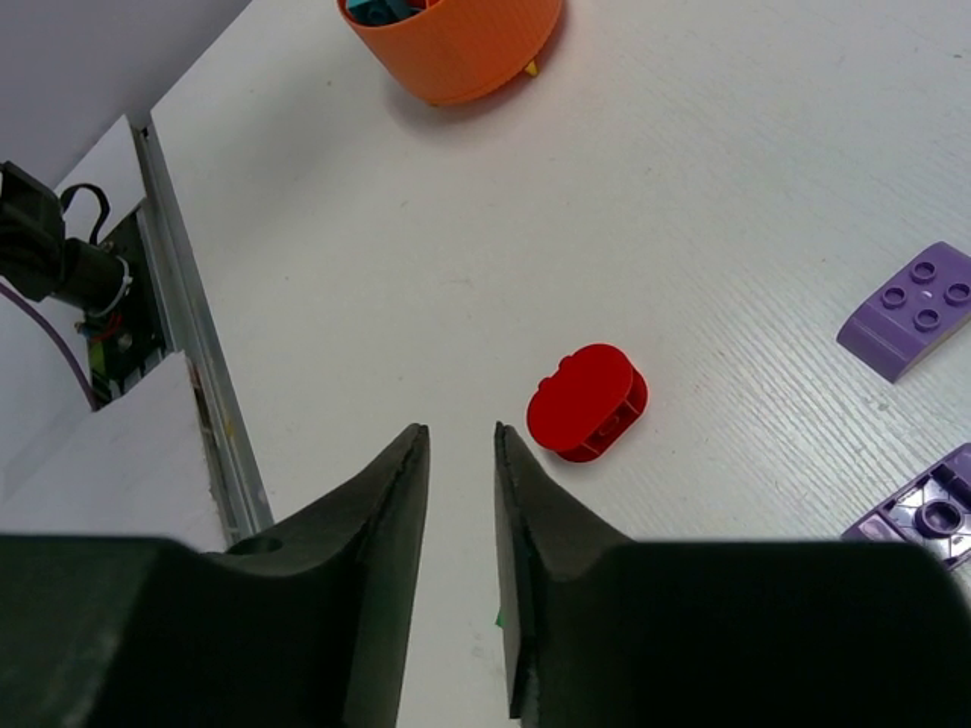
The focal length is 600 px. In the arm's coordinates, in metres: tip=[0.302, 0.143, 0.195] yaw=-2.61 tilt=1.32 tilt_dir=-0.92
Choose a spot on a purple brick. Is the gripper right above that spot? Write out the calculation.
Purple brick: at (921, 304)
Spot straight below the gripper: (631, 535)
Offset right in the image ≈ 0.140 m
Offset up in the image ≈ 0.085 m
Image right, in the arm's axes = (cos(yaw), sin(yaw)) = (cos(-2.61), sin(-2.61)) = (-0.862, -0.507)
Image up, in the arm's axes = (-sin(yaw), cos(yaw)) = (0.507, -0.862)
Move = offset right × image right + offset up × image up = 0.140 × (-0.862, -0.507) + 0.085 × (0.507, -0.862) = (-0.078, -0.144) m
Target = tip + move = (0.302, 0.143) + (-0.078, -0.144) = (0.224, -0.001) m
Length of the move = √((-0.078)² + (-0.144)²) = 0.164 m
Lined up (within 0.02 m)? 0.164 ≥ 0.02, so no
